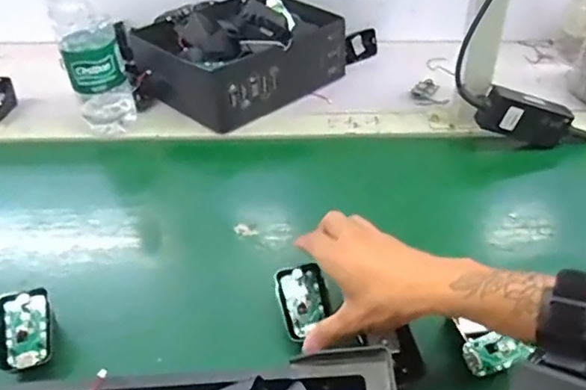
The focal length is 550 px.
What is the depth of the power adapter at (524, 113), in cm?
69.1
